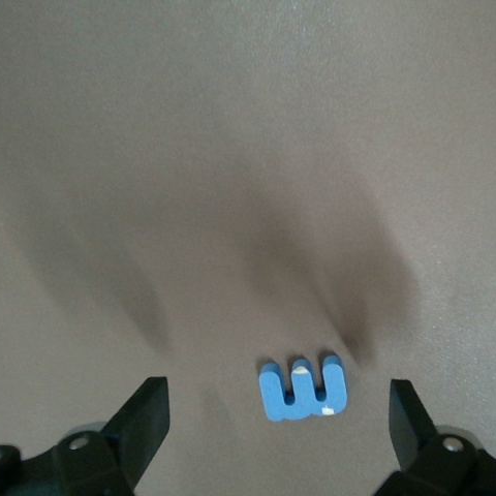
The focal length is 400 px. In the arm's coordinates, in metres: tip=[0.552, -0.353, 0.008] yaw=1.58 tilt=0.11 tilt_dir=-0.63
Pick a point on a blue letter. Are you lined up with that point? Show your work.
Blue letter: at (303, 390)
Going straight down, the gripper lands at: (281, 392)
Offset right in the picture ~ 0.009 m
Offset up in the picture ~ 0.002 m
Picture right, in the arm's axes = (cos(yaw), sin(yaw)) = (cos(1.58), sin(1.58)) = (-0.009, 1.000)
Picture up, in the arm's axes = (-sin(yaw), cos(yaw)) = (-1.000, -0.009)
Move = offset right * picture right + offset up * picture up = 0.009 * (-0.009, 1.000) + 0.002 * (-1.000, -0.009) = (-0.002, 0.009) m
Target = tip + move = (0.552, -0.353) + (-0.002, 0.009) = (0.550, -0.344) m
Distance to move = sqrt((-0.002)**2 + 0.009**2) = 0.009 m
Lined up (within 0.02 m)? 0.009 < 0.02, so yes
